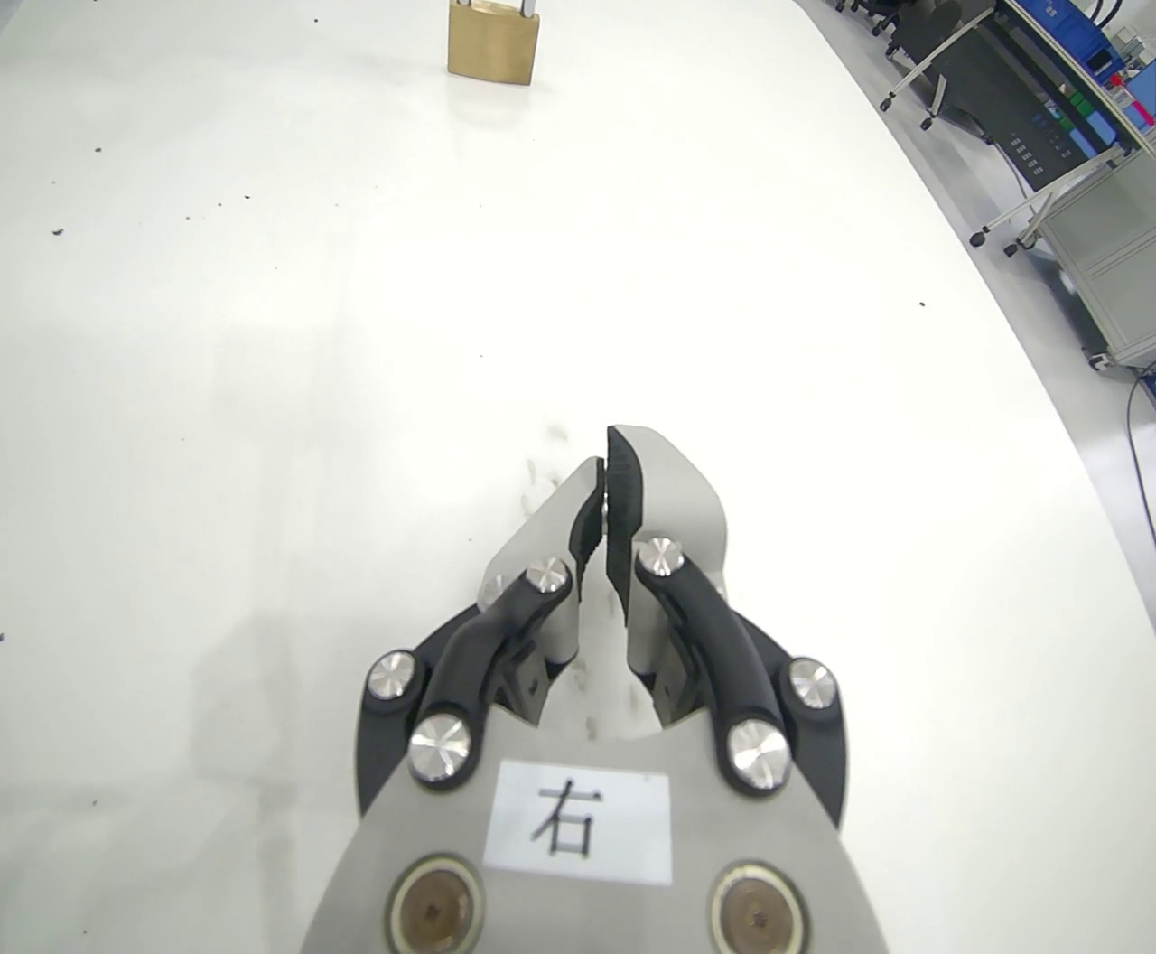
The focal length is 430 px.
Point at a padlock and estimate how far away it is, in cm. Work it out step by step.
Position in the image: (492, 41)
Edge pixels: (448, 39), (537, 43)
Size in pixels = √((537 - 448)² + (43 - 39)²) = 89 px
Real size ≈ 4.5 cm
Distance = focal length × real size / size in pixels = 430 × 4.5 / 89 = 21.7 cm
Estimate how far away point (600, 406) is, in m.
0.169
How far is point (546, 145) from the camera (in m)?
0.220
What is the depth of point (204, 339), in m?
0.135
